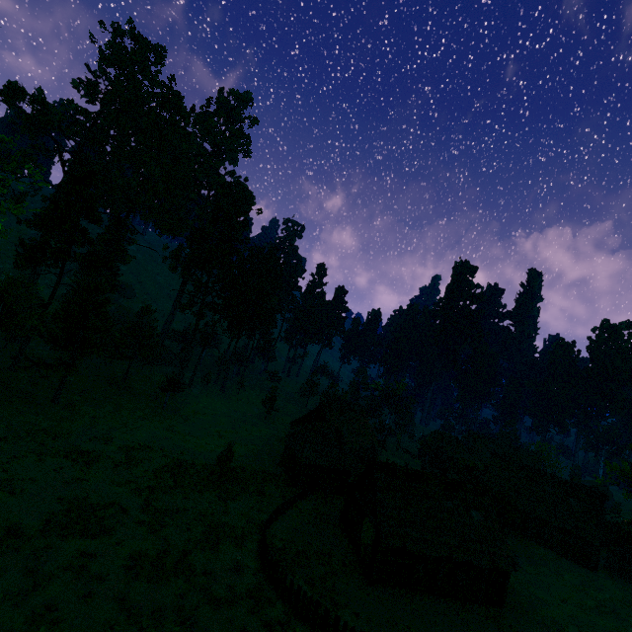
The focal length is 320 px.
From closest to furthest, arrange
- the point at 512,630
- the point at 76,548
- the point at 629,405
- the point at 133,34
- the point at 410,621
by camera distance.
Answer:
1. the point at 76,548
2. the point at 410,621
3. the point at 512,630
4. the point at 133,34
5. the point at 629,405

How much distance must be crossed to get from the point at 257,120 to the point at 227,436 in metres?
66.3

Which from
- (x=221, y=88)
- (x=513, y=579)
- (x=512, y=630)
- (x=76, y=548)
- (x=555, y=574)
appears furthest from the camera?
(x=221, y=88)

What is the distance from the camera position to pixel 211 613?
1519 cm

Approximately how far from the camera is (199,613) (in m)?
15.2

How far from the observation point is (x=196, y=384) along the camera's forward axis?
59719mm

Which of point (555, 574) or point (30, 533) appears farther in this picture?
point (555, 574)

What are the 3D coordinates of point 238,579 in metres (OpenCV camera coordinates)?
(-4.44, 15.07, 18.09)

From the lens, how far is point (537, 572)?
110ft

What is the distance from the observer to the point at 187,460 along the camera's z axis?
32.4 metres

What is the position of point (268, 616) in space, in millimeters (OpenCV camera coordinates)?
(-2400, 15069, 15836)

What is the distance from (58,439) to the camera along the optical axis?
95.0 feet

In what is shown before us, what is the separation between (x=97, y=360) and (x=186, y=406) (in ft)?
53.0

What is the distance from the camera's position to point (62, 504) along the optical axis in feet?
69.9

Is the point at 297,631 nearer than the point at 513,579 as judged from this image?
Yes

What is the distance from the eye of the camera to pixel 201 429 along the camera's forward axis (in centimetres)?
4188

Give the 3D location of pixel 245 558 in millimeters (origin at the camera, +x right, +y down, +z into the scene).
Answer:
(-4654, 15979, 20828)

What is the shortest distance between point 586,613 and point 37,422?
52063 millimetres

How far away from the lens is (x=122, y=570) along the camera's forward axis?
17.3 m

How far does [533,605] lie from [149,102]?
281ft

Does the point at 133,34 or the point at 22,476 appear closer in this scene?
the point at 22,476

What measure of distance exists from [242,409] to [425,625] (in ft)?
139

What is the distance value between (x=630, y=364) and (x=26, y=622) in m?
112
